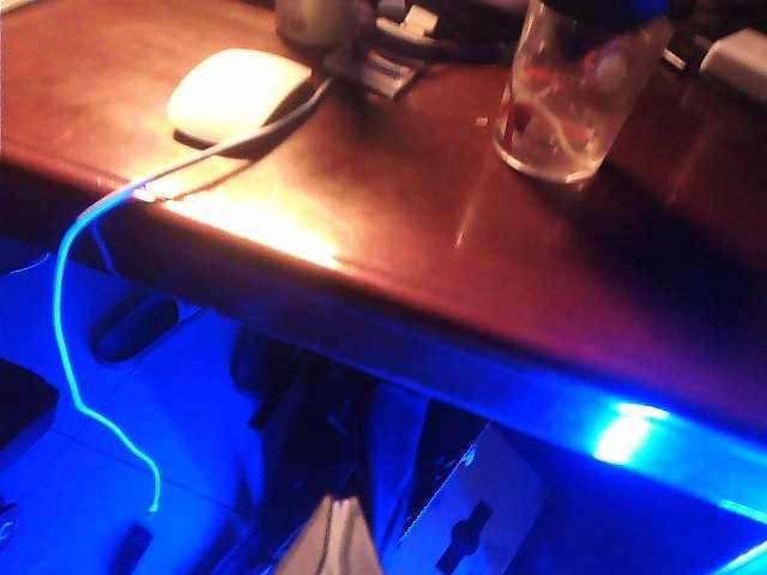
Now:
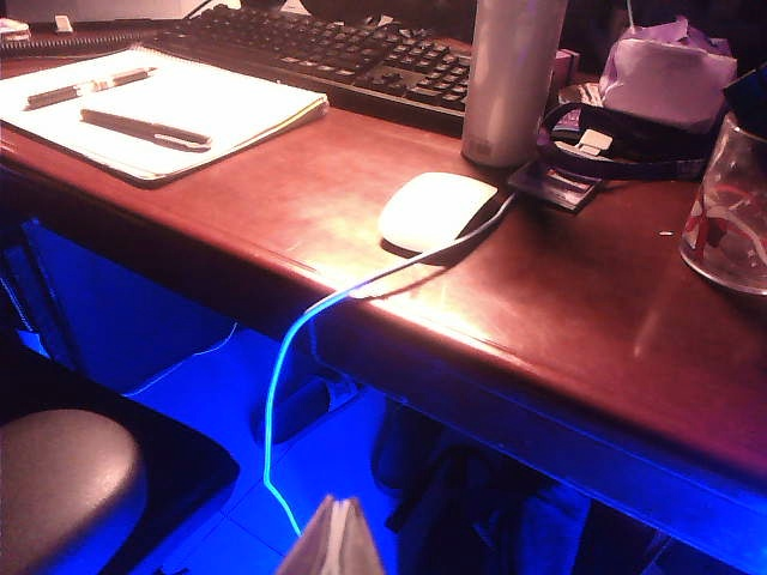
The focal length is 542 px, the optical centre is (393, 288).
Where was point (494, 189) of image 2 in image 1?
[308, 71]
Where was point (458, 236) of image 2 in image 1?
[263, 124]
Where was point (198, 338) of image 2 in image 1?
[12, 254]
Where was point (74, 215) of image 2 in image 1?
out of view
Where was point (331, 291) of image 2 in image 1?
[107, 192]
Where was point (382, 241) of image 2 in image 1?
[175, 131]
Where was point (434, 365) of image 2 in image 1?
[237, 271]
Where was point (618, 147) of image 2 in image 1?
[445, 27]
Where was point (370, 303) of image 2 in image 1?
[161, 205]
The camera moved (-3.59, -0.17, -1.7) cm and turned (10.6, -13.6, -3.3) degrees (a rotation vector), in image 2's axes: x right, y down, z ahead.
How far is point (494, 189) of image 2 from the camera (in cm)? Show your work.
Same point in image 1: (308, 71)
Lens distortion: small
Corrected for the turn = (308, 71) rotated by (-10.6, 13.6, 3.3) degrees = (448, 181)
Parallax in x = 448 − 494 = -46 px
Pixels from centre = 448 − 393 = 55 px
Depth = (focal length × move right − pixels from centre × move ahead) / parallax = (542 × (-3.59) − 55 × (-1.7)) / (-46) = (-1945.78 − (-93.5)) / (-46) = -1852.28 / (-46) = 40.3 cm
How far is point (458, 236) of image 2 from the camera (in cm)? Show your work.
Same point in image 1: (263, 124)
Lens distortion: small
Corrected for the turn = (263, 124) rotated by (-10.6, 13.6, 3.3) degrees = (403, 229)
Parallax in x = 403 − 458 = -55 px
Pixels from centre = 403 − 393 = 10 px
Depth = (focal length × move right − pixels from centre × move ahead) / parallax = (542 × (-3.59) − 10 × (-1.7)) / (-55) = (-1945.78 − (-17)) / (-55) = -1928.78 / (-55) = 35.1 cm
